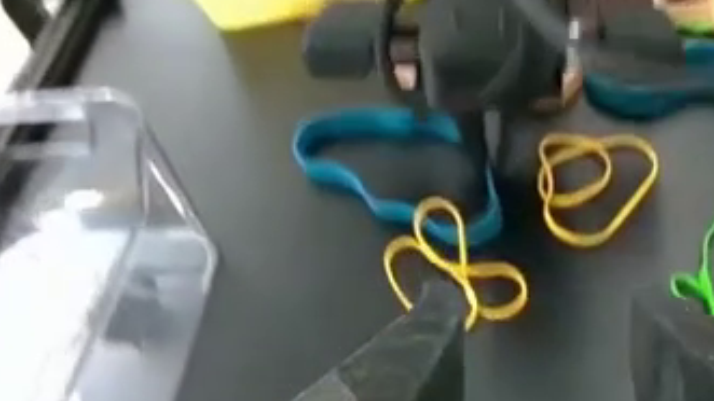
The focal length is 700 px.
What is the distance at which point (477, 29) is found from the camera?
0.897ft

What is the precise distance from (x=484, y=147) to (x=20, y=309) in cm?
28.5

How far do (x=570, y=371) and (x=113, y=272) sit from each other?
26.5cm

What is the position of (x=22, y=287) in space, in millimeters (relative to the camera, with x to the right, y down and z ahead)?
(-194, 52, 455)

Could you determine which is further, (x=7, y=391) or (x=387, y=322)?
(x=7, y=391)

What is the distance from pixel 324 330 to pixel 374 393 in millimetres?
311

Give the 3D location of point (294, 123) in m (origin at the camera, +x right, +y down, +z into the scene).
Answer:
(-0.039, -0.051, 0.479)

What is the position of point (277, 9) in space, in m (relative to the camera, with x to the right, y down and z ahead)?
(-0.057, -0.143, 0.540)

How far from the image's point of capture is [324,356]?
1.213 ft

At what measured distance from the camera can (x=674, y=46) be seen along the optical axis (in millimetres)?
299

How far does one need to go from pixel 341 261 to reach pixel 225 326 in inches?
2.79

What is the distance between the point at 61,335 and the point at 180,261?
0.240ft

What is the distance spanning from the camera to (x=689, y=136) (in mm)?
382

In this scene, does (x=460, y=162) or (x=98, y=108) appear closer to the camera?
(x=98, y=108)

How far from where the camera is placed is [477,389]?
33.4 cm

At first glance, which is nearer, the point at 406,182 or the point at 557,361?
the point at 557,361

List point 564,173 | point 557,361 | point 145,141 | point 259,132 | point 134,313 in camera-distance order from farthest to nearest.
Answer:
point 259,132, point 134,313, point 564,173, point 145,141, point 557,361

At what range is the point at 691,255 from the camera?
0.339 meters

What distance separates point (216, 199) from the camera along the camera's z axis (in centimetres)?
45.8

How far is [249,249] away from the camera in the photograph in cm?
42.7

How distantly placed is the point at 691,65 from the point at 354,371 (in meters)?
0.402

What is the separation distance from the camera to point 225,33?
21.97 inches

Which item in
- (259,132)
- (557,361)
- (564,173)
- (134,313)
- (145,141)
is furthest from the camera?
(259,132)
